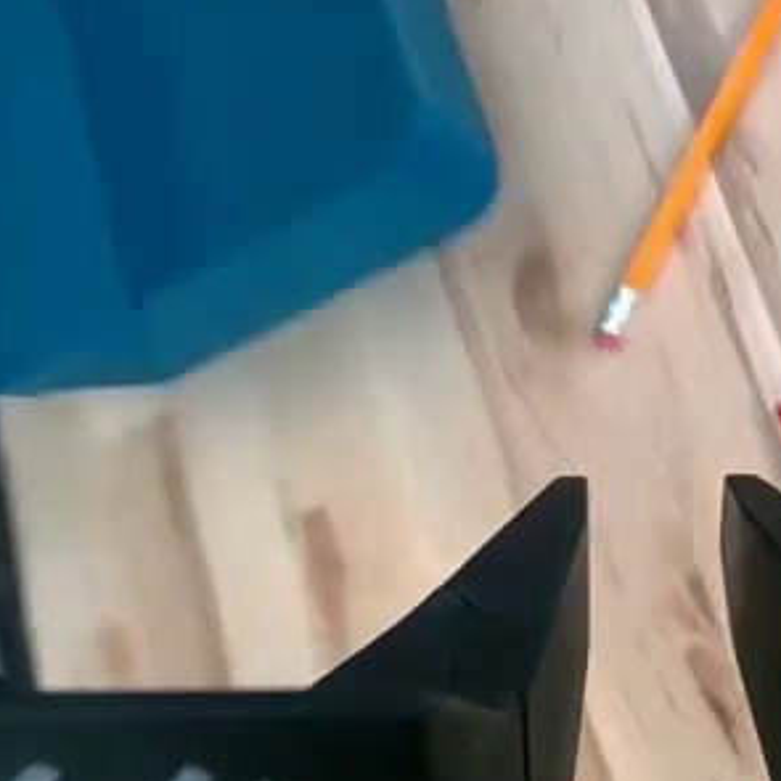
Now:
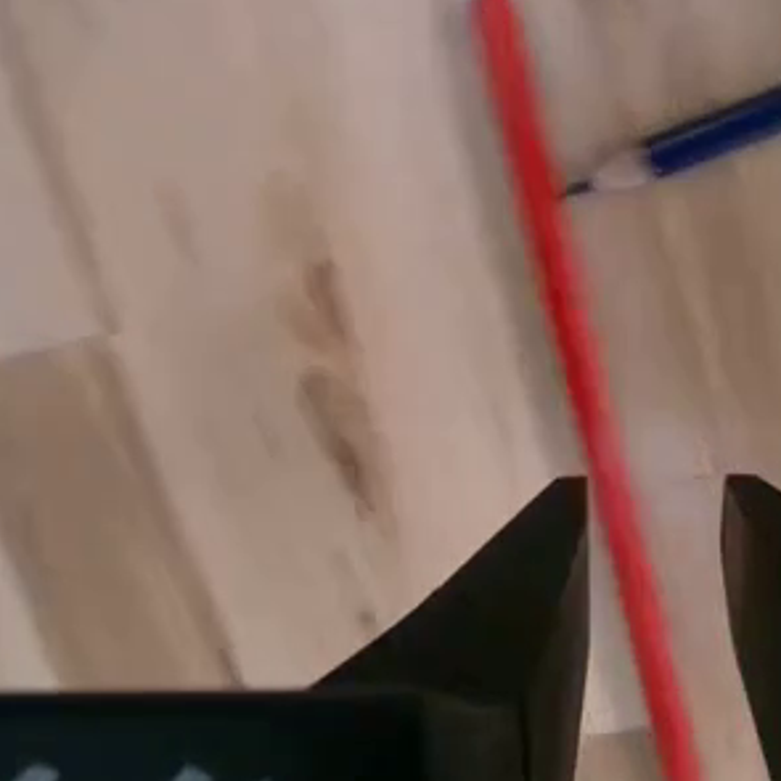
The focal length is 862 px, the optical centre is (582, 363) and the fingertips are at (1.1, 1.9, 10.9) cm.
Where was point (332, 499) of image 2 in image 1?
[712, 741]
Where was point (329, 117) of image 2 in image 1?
[694, 481]
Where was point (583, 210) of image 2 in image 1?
out of view
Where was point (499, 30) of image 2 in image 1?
out of view
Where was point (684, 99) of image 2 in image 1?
out of view
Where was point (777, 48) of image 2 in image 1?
out of view
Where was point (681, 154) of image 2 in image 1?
out of view
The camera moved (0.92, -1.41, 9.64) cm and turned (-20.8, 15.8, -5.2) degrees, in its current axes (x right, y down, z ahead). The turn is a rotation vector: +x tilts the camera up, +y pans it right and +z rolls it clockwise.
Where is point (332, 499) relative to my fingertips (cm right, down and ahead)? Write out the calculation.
Same point in image 1: (712, 741)
Lens distortion: small
Without the rotation = (712, 741) rotated by (20.8, -15.8, 5.2) degrees = (451, 404)
Parallax in x = 451 - 332 = 119 px
Pixels from centre = 451 - 582 = -131 px
Depth = (focal length · move right - pixels from centre · move ahead) / parallax = (862 · 0.92 - (-131) · 9.64) / 119 = (793.04 - (-1262.84)) / 119 = 2055.88 / 119 = 17.3 cm
Right of the camera = (x - centre x) · depth / focal length = (332 - 582) · 17.3 / 862 = -5.0 cm
Down from the camera = (y - centre y) · depth / focal length = (499 - 363) · 17.3 / 862 = 2.7 cm
Offset = (right, down, depth) - fingertips = (-5.0, 2.7, 17.3) - (1.1, 1.9, 10.9) = (-6.1, 0.8, 6.4) cm
Is that point where the fingertips would close? no
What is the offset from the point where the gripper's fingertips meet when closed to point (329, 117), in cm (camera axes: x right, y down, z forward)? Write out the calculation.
Same point in image 1: (694, 481)
Lens distortion: small
Without the rotation = (694, 481) rotated by (20.8, -15.8, 5.2) degrees = (456, 161)
Parallax in x = 456 - 329 = 127 px
Pixels from centre = 456 - 582 = -126 px
Depth = (focal length · move right - pixels from centre · move ahead) / parallax = (862 · 0.92 - (-126) · 9.64) / 127 = (793.04 - (-1214.64)) / 127 = 2007.68 / 127 = 15.8 cm
Right of the camera = (x - centre x) · depth / focal length = (329 - 582) · 15.8 / 862 = -4.6 cm
Down from the camera = (y - centre y) · depth / focal length = (117 - 363) · 15.8 / 862 = -4.5 cm
Offset = (right, down, depth) - fingertips = (-4.6, -4.5, 15.8) - (1.1, 1.9, 10.9) = (-5.7, -6.4, 4.9) cm
Is that point where the fingertips would close? no
